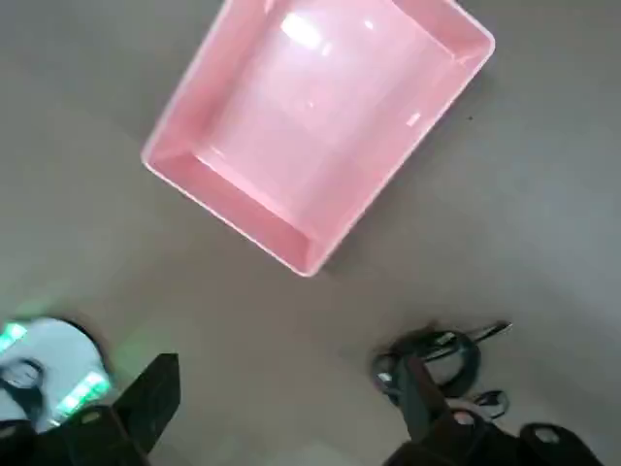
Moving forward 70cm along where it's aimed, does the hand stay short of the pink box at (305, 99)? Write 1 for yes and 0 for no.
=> 0
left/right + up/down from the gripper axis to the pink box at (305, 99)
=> left 0.7cm and up 18.6cm
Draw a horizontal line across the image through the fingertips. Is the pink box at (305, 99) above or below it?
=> above
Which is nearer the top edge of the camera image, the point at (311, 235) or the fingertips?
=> the point at (311, 235)
